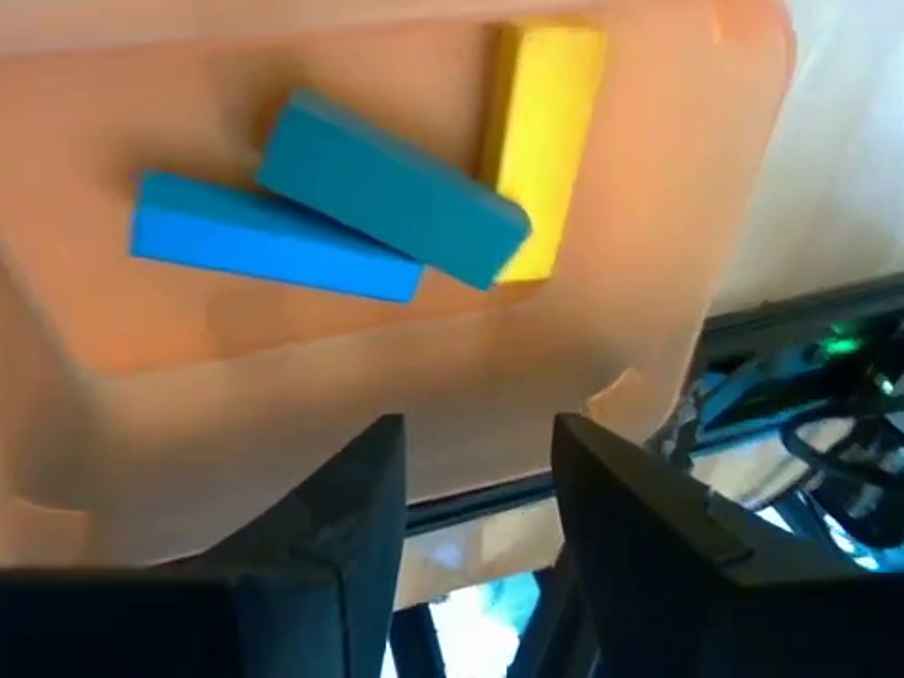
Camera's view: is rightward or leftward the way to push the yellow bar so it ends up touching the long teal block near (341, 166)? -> leftward
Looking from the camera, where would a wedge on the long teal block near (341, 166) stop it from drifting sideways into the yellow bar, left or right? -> right
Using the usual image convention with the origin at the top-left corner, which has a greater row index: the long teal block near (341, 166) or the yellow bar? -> the long teal block
